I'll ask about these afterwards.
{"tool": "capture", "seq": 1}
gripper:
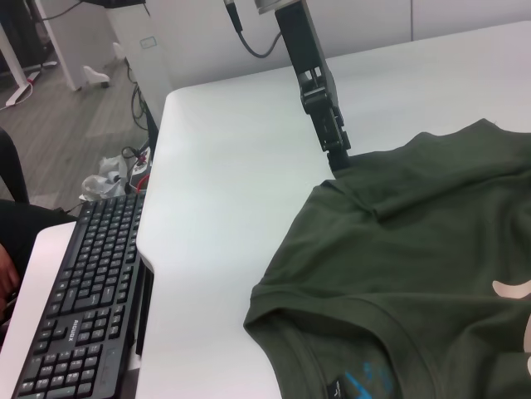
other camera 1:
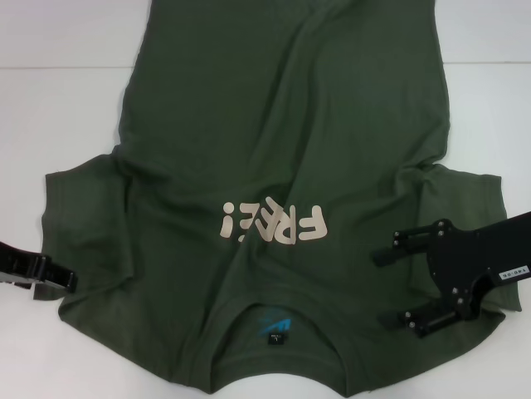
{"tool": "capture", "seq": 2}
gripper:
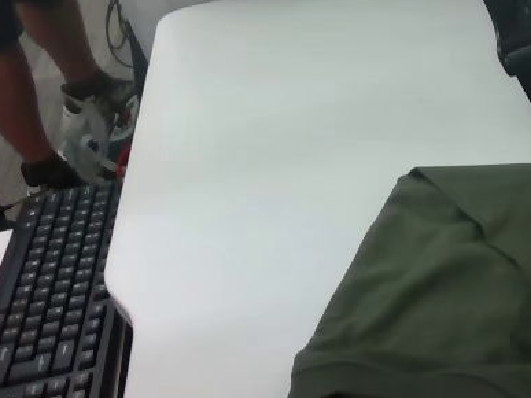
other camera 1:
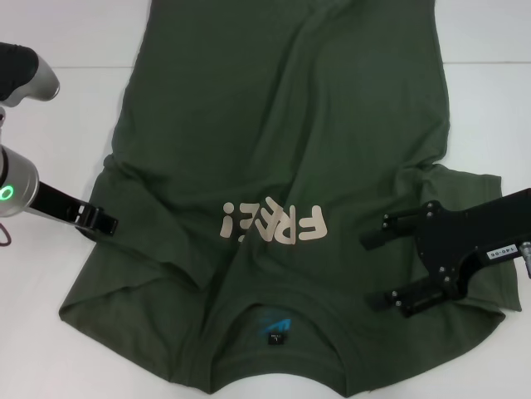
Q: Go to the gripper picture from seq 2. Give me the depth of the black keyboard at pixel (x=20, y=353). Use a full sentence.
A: The z-distance from the camera to the black keyboard at pixel (x=20, y=353) is 75 cm.
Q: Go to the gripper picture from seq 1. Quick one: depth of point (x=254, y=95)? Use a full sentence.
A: Seen from the camera, point (x=254, y=95) lies at a depth of 71 cm.
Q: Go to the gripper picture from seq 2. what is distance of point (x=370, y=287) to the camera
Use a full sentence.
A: The camera sees point (x=370, y=287) at a depth of 43 cm.
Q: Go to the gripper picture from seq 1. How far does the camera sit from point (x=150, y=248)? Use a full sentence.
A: As far as I can tell, point (x=150, y=248) is 47 cm from the camera.
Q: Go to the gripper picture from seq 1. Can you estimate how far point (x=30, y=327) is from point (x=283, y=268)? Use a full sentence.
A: The segment joining point (x=283, y=268) and point (x=30, y=327) has a length of 47 cm.
